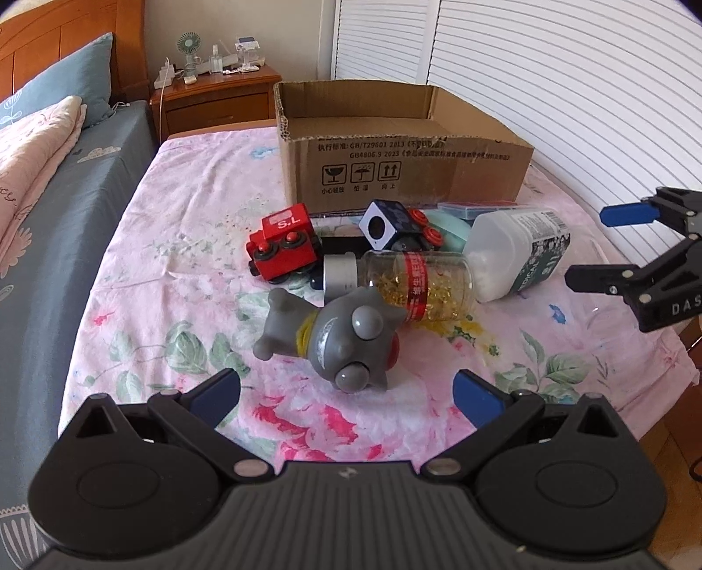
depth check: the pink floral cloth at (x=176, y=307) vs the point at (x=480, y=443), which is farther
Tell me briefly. The pink floral cloth at (x=176, y=307), by depth.
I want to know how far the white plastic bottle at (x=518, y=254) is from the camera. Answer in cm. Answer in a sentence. It's roughly 19.4 cm from the lens.
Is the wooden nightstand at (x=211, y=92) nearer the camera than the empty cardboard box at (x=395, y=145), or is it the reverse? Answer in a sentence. The empty cardboard box is closer to the camera.
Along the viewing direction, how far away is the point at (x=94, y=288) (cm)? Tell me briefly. Roughly 22.1 cm.
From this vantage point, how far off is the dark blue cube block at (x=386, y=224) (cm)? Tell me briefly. Depth: 22.5 cm.
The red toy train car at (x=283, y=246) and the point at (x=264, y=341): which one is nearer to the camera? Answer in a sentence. It looks like the point at (x=264, y=341) is nearer.
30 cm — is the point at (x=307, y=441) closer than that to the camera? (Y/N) Y
